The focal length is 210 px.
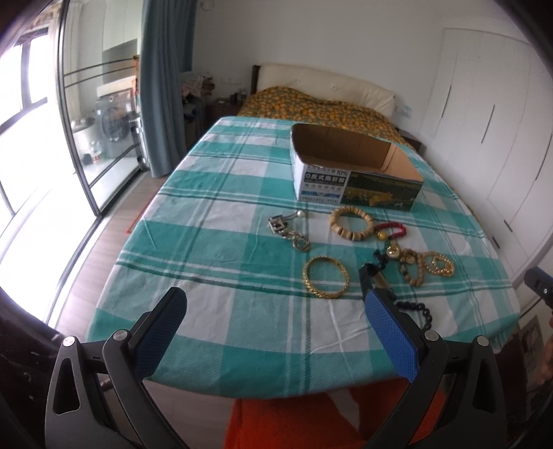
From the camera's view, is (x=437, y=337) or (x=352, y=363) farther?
(x=352, y=363)

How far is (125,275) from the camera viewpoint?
0.802 ft

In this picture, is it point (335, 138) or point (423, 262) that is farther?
point (335, 138)

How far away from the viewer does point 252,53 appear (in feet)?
6.057

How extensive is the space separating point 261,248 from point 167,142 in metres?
1.774

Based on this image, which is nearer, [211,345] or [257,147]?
[211,345]

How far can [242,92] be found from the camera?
221.0cm

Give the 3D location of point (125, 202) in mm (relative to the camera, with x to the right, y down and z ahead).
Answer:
(-1250, -219, 1471)

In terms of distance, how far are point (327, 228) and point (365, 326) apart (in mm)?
179

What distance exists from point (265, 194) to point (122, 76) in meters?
2.483

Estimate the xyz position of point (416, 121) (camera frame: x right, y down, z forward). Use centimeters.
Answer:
(201.4, -152.0, 224.8)

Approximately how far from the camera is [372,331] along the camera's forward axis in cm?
22.8

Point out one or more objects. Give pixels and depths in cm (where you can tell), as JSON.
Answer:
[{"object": "wooden bead bracelet", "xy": [351, 224]}, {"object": "gold bangle", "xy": [326, 275]}, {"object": "tabletop", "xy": [221, 337], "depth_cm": 21.1}, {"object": "red bead bracelet", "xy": [392, 231]}, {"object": "open cardboard box", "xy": [355, 172], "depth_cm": 35.7}]

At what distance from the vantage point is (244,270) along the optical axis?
28.1 cm

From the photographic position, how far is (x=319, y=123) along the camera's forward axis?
5.748 ft

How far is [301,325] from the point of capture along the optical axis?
23.2cm

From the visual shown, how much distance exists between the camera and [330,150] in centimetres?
52.8

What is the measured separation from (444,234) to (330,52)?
8.208 ft
